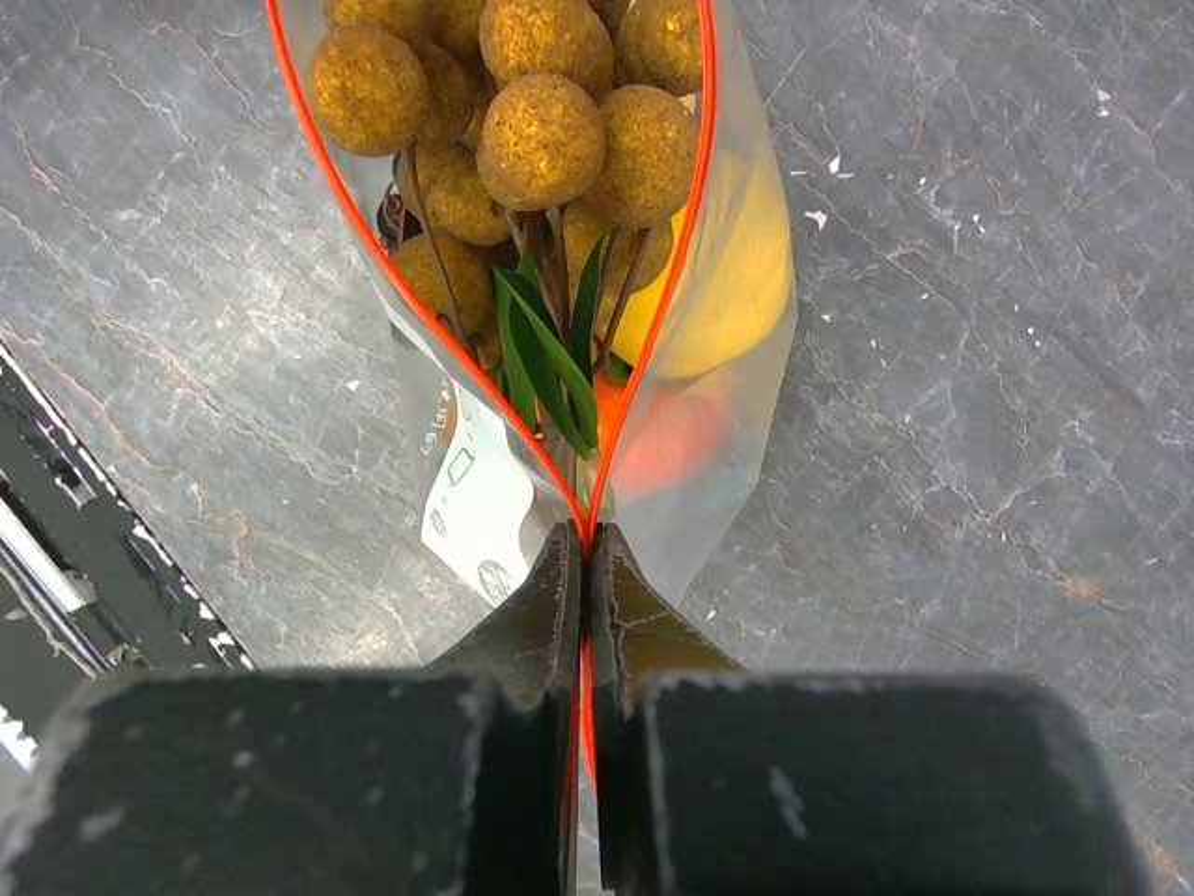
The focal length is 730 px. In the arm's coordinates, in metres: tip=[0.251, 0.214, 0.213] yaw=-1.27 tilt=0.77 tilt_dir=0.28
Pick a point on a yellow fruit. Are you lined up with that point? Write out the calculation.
Yellow fruit: pixel (370, 92)
Going straight down, the gripper lands at: (580, 435)
Error right in the image ≈ -0.037 m
Error up in the image ≈ 0.081 m
Image right, in the arm's axes = (cos(yaw), sin(yaw)) = (cos(-1.27), sin(-1.27)) = (0.296, -0.955)
Image up, in the arm's axes = (-sin(yaw), cos(yaw)) = (0.955, 0.296)
Move = error right × image right + error up × image up = -0.037 × (0.296, -0.955) + 0.081 × (0.955, 0.296) = (0.066, 0.059) m
Goal = tip + move = (0.251, 0.214) + (0.066, 0.059) = (0.317, 0.273) m
Distance to move = √(0.066² + 0.059²) = 0.089 m
Lined up (within 0.02 m)? 0.089 ≥ 0.02, so no
